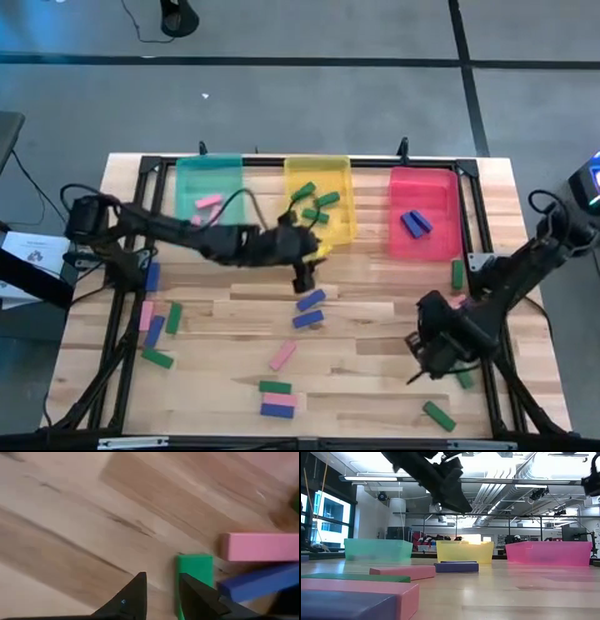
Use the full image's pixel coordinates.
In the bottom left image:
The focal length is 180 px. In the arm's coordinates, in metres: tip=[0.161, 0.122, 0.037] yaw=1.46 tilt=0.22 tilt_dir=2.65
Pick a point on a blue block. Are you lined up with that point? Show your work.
Blue block: at (265, 581)
Going straight down, the gripper lands at: (158, 561)
Offset right in the picture ≈ 0.089 m
Offset up in the picture ≈ -0.014 m
Picture right, in the arm's axes = (cos(yaw), sin(yaw)) = (cos(1.46), sin(1.46)) = (0.111, 0.994)
Picture up, in the arm's axes = (-sin(yaw), cos(yaw)) = (-0.994, 0.111)
Move = offset right × picture right + offset up × picture up = 0.089 × (0.111, 0.994) + (-0.014) × (-0.994, 0.111) = (0.024, 0.087) m
Goal = tip + move = (0.161, 0.122) + (0.024, 0.087) = (0.185, 0.209) m
Distance to move = √(0.024² + 0.087²) = 0.090 m
Lined up (within 0.02 m)? 0.090 ≥ 0.02, so no
